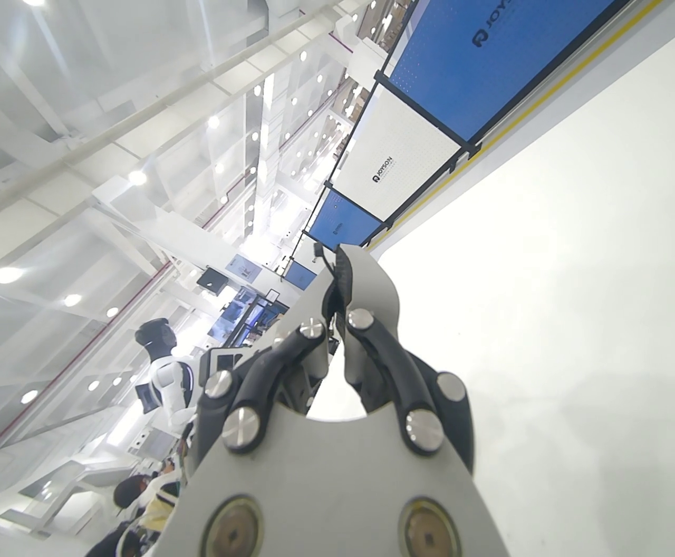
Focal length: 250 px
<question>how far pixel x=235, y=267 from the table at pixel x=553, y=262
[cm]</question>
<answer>562.3 centimetres</answer>
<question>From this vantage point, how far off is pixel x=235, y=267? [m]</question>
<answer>5.236 metres</answer>
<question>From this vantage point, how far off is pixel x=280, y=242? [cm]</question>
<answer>757.5 centimetres</answer>
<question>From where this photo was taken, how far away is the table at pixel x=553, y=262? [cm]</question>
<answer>22.3 centimetres</answer>
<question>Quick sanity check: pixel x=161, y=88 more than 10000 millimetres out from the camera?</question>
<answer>no</answer>
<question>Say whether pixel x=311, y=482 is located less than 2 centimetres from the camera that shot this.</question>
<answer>no</answer>
